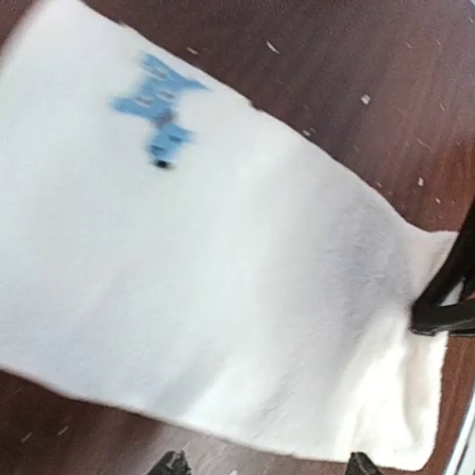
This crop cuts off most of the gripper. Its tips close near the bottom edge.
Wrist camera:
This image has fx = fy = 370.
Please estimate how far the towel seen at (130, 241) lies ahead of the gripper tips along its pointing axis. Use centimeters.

6.6 cm

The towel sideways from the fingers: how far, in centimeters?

left: 5.2 cm

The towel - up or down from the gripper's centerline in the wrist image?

up

